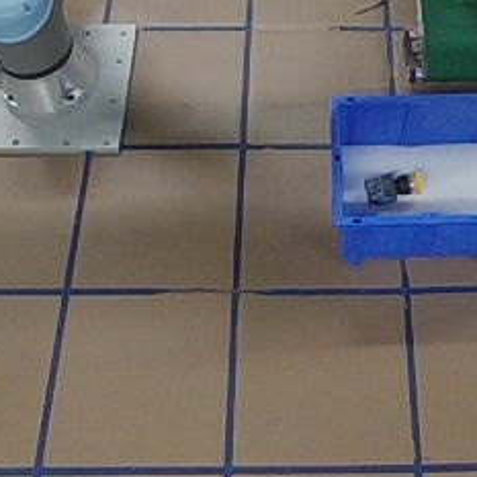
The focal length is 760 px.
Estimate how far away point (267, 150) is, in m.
1.18
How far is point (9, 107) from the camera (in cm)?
119.0
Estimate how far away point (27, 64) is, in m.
1.10
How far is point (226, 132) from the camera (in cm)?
119.1
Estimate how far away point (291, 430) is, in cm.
96.9
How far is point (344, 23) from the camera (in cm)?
130.4
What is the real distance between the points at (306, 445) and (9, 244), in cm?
51.5
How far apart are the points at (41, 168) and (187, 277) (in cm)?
29.8
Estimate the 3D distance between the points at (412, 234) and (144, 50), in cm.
57.2
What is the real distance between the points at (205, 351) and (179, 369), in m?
0.04
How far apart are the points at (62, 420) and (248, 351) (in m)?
0.25
